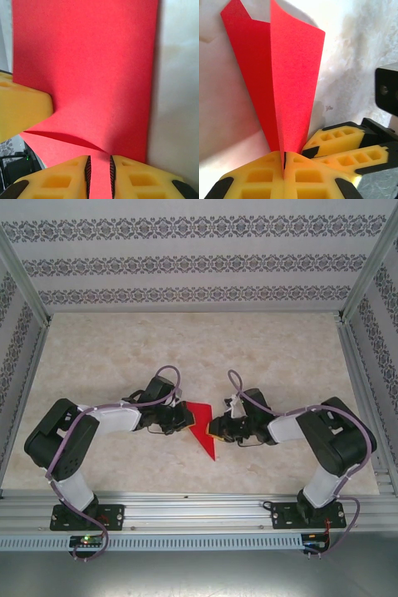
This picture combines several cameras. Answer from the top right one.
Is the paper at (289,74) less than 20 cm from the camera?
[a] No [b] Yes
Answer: [b] Yes
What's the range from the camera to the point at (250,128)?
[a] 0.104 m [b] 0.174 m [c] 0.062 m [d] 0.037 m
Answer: [a] 0.104 m
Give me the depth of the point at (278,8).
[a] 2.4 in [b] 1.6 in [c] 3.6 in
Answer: [c] 3.6 in
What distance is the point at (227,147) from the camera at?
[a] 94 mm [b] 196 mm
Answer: [a] 94 mm
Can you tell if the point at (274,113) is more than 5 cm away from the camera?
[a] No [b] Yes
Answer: [b] Yes
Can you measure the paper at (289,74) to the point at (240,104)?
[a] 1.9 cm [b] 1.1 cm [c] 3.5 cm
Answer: [c] 3.5 cm
